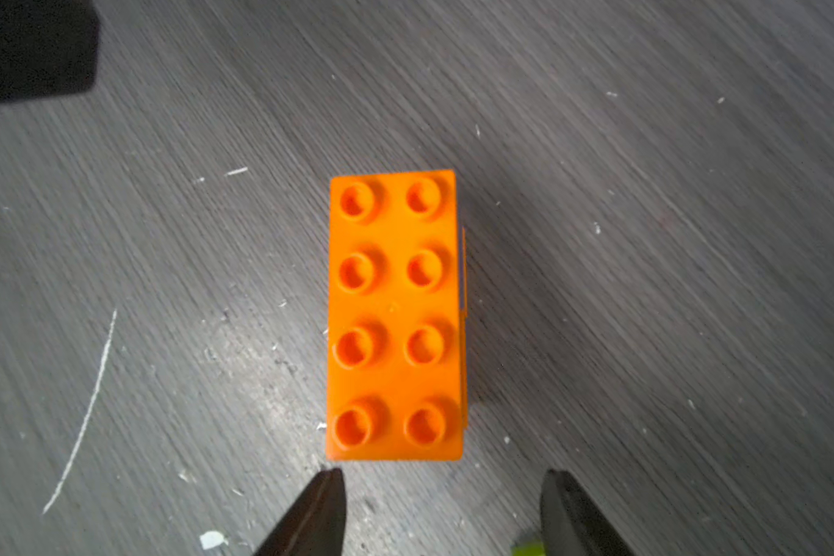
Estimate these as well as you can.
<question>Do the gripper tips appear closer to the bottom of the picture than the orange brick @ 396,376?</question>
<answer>yes</answer>
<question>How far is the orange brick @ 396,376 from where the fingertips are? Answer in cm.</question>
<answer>2.9 cm</answer>
